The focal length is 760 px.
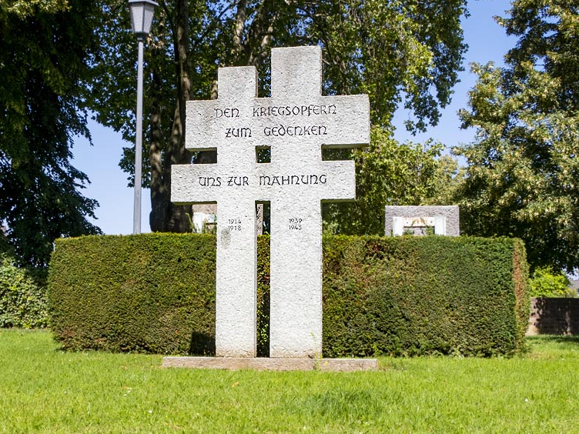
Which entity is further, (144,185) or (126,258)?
(144,185)

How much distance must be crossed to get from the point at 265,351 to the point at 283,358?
173 cm

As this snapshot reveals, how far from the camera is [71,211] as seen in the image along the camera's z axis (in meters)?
22.8

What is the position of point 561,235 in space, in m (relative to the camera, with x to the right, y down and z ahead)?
(7.45, 0.52, 21.09)

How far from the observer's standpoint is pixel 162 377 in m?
8.29

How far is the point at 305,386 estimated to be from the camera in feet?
25.1

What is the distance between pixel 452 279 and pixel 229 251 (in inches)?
152

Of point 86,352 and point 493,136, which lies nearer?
point 86,352

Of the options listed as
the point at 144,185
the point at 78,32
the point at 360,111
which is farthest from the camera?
the point at 144,185

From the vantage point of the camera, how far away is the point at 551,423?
5988mm

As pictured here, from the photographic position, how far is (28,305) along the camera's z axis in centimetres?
1936

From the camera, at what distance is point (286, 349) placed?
9595 mm

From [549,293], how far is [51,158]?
2792cm

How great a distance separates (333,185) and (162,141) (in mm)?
15503

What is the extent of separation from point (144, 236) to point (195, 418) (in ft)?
20.6

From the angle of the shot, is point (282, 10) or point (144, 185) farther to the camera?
point (144, 185)

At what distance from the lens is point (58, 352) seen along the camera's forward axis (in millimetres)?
11621

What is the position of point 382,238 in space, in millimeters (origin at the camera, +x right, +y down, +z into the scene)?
(1424, 325, 11760)

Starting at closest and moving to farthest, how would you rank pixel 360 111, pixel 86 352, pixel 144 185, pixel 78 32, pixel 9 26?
pixel 360 111
pixel 86 352
pixel 9 26
pixel 78 32
pixel 144 185

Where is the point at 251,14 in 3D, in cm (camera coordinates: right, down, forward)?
(-113, -599, 2248)

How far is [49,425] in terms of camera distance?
5742 mm

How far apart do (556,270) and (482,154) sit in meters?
5.51

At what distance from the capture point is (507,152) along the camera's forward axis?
73.4 ft
